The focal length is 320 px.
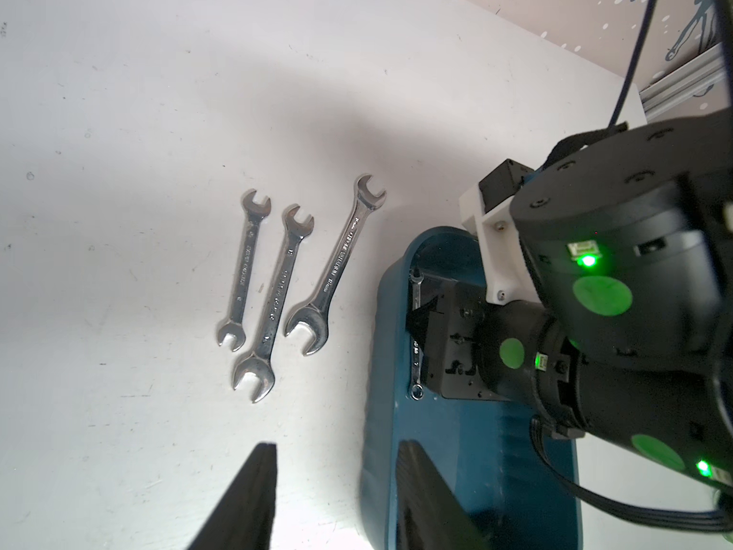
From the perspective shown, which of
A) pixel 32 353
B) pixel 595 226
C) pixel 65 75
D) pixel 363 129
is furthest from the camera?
pixel 363 129

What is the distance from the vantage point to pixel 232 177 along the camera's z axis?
260 millimetres

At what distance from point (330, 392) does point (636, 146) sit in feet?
0.742

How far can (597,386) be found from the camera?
0.432ft

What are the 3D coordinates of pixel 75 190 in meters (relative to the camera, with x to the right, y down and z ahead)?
(-0.204, -0.056, 0.208)

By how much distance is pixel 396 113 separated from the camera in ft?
1.180

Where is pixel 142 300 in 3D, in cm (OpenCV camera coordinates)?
(-15.7, 1.6, 21.2)

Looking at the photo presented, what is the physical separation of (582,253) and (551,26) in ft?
1.996

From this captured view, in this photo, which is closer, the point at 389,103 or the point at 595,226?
the point at 595,226

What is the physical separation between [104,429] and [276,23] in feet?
1.178

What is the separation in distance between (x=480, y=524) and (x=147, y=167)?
1.271 feet

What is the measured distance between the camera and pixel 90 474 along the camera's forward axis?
0.181 m

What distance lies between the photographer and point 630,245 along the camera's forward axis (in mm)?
94

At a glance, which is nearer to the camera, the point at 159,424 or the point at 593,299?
the point at 593,299

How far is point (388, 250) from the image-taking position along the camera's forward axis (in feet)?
1.025

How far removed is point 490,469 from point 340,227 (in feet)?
0.809

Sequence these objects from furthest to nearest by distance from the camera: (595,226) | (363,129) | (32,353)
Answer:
(363,129)
(32,353)
(595,226)

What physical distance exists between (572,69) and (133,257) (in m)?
0.682

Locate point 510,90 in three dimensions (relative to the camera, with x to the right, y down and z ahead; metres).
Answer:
(0.199, -0.241, 0.465)

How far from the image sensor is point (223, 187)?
10.02 inches

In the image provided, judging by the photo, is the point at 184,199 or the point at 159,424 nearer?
the point at 159,424

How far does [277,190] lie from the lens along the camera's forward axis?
276 millimetres

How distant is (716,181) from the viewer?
82mm
